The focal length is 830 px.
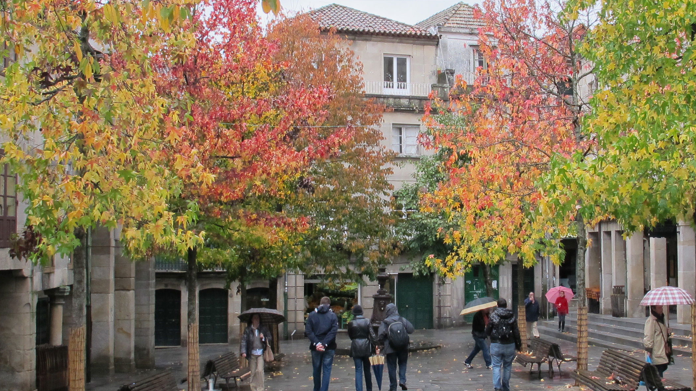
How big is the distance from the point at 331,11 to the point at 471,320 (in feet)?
54.1

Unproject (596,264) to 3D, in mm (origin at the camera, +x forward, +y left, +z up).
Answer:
(37611, -11514, -3191)

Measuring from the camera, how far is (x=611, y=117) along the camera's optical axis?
34.5ft

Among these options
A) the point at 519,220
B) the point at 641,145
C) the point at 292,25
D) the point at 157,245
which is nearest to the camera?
the point at 641,145

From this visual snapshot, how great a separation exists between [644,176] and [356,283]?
797 inches

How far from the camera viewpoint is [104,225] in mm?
10672

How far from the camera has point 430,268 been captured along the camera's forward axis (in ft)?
121

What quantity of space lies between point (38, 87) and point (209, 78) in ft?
16.6

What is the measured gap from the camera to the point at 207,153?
15.6m

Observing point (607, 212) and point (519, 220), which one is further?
point (519, 220)

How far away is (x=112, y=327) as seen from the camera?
2241cm

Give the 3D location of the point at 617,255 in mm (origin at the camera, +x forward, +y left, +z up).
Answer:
(33816, -11225, -2473)

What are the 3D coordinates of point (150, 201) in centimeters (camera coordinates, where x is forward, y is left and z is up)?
(1020, 238, -8)

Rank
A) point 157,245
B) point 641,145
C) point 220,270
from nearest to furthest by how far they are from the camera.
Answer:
point 641,145 < point 157,245 < point 220,270

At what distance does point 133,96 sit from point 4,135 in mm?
6773

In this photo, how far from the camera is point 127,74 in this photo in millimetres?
10495

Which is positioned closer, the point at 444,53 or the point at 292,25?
the point at 292,25

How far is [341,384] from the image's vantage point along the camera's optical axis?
59.4ft

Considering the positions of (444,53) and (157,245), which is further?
(444,53)

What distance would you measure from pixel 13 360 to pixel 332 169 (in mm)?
11666

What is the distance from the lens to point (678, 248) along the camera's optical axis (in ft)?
87.1

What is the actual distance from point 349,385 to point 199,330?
1637 centimetres

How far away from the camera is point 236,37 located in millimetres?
16886
